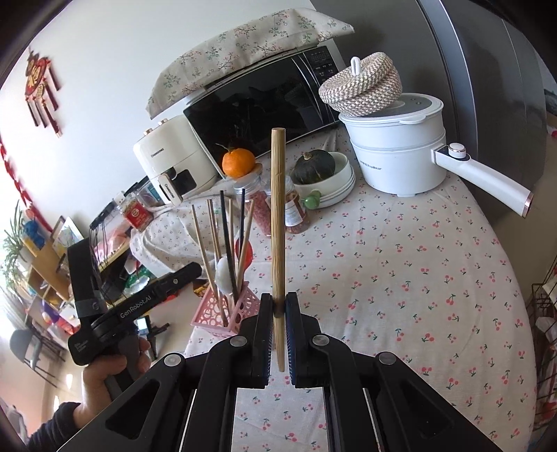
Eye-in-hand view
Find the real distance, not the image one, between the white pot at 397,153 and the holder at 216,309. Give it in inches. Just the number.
16.1

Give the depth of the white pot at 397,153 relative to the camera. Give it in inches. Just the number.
12.6

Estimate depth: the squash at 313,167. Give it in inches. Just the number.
17.5

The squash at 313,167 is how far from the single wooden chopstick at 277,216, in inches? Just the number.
14.7

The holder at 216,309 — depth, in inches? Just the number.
12.3

